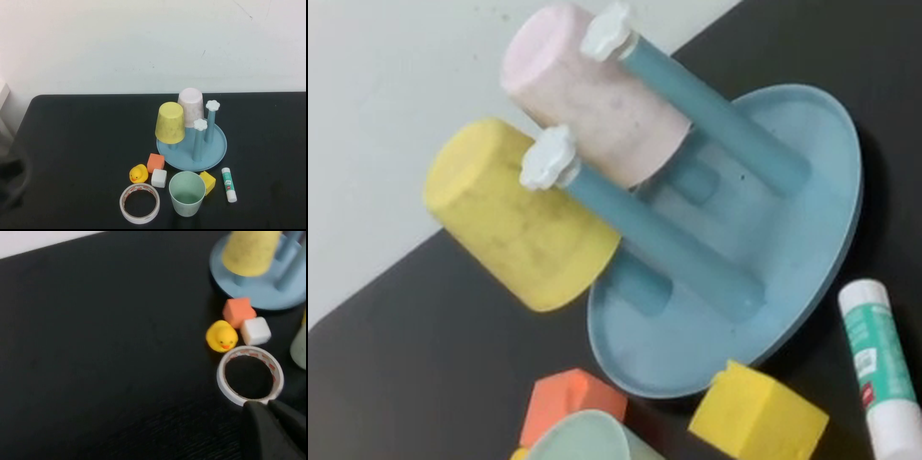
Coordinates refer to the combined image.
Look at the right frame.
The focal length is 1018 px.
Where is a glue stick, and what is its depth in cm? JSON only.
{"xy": [882, 374], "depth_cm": 33.8}
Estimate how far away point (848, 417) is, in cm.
35.6
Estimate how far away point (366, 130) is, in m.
0.63
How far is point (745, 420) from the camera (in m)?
0.35
